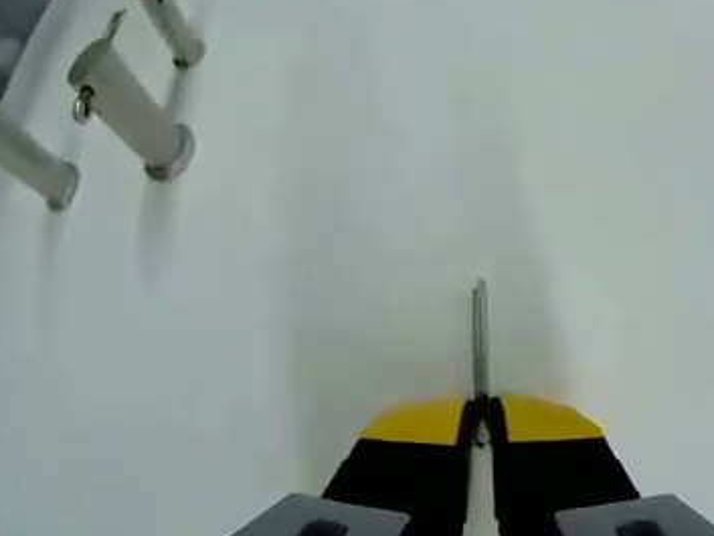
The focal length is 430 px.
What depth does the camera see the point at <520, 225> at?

About 13.5 centimeters from the camera.

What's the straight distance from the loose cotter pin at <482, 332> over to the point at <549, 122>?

Looks like 8.4 centimeters.

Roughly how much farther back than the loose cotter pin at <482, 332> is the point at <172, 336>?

The point at <172, 336> is 2.2 centimeters farther back.

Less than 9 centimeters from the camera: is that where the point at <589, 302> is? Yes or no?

no

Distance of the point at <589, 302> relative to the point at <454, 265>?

About 4.6 centimeters apart.

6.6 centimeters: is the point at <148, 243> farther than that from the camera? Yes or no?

yes

